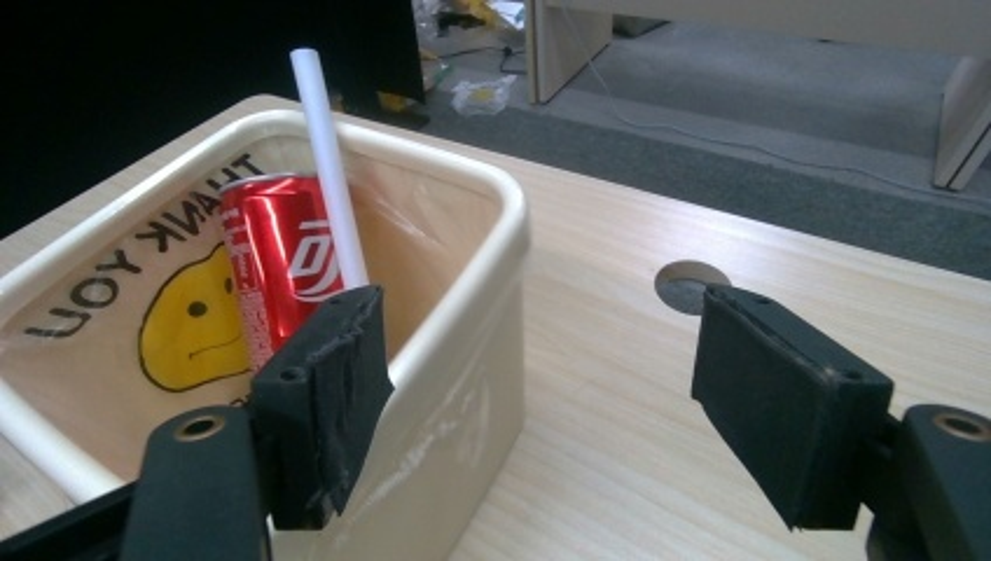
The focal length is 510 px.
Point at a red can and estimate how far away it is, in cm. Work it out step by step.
Position in the image: (274, 211)
Opposite edges: (237, 277), (335, 255)
Size in the image = sqrt((335 - 237)^2 + (277 - 255)^2) = 100 px
True size ≈ 4.2 cm
Distance = focal length * true size / size in the image = 510 * 4.2 / 100 = 21.4 cm
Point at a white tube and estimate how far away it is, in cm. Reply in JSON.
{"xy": [307, 71], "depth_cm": 21.1}
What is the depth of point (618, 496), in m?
0.253
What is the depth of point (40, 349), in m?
0.189
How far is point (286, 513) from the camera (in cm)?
7.0
